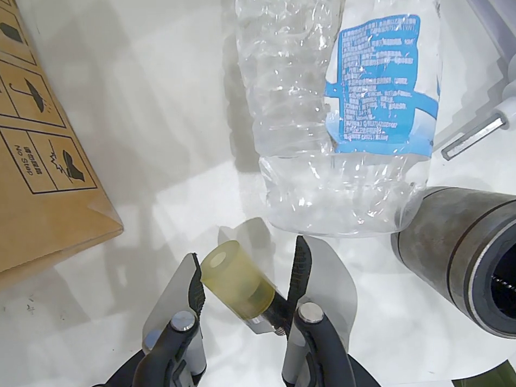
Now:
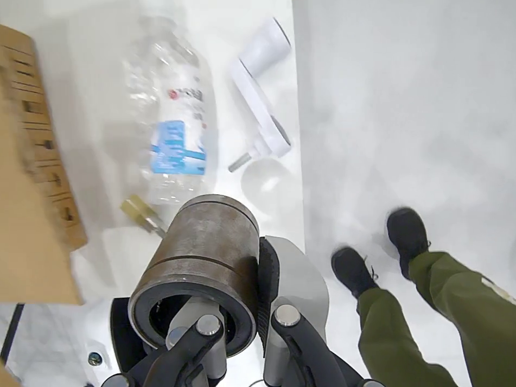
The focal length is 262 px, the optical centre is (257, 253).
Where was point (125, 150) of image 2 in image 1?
[214, 127]
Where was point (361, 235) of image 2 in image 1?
hidden
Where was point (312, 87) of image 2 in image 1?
hidden
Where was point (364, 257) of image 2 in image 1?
hidden
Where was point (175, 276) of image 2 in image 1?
moved
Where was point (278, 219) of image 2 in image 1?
hidden
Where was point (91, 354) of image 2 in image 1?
out of view
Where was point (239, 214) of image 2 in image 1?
moved
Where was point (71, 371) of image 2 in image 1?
out of view
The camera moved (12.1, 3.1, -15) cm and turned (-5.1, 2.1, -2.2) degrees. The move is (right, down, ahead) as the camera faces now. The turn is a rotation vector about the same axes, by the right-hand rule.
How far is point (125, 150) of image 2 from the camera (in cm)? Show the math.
In image 1: (214, 127)
Lens distortion: small
With the camera's turn undone = (214, 127) rotated by (5.1, -2.1, 2.2) degrees = (207, 94)
Disparity in x = 207 - 125 = 82 px
Pixels from centre = 207 - 257 = -50 px
Depth = (focal length * move right - pixels from centre * move ahead) / disparity = (262 * 12.1 - (-50) * (-15)) / 82 = (3170.2 - 750) / 82 = 2420.2 / 82 = 29.5 cm
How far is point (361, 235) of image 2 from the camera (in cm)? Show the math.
In image 1: hidden, so can't triangulate
Estimated depth ~ 92.1 cm
